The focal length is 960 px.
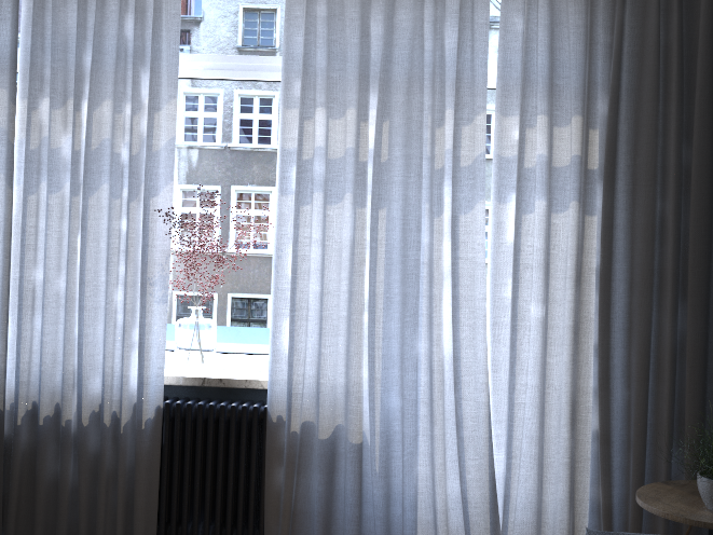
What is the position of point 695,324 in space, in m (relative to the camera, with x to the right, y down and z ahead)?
(1.36, 0.23, 3.77)

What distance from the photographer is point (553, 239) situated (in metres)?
3.82

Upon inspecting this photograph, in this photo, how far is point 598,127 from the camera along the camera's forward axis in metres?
3.79

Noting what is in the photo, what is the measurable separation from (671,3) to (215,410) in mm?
2513

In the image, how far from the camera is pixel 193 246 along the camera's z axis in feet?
13.2

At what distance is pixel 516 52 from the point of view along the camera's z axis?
12.7 feet

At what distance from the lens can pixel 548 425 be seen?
3836 mm

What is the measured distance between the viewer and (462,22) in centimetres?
383

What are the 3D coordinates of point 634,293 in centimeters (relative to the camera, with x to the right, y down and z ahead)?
(113, 11, 382)

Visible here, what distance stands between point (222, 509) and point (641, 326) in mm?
1890

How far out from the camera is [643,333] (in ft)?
12.4

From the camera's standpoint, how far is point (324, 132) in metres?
3.94

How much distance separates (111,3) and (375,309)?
1.68 m

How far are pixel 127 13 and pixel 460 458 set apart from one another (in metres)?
2.28

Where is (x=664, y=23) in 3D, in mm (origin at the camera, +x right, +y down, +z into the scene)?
(1256, -995, 3797)

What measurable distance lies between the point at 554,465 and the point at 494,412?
1.05 feet

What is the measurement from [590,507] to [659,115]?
161cm

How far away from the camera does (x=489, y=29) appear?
4.25m
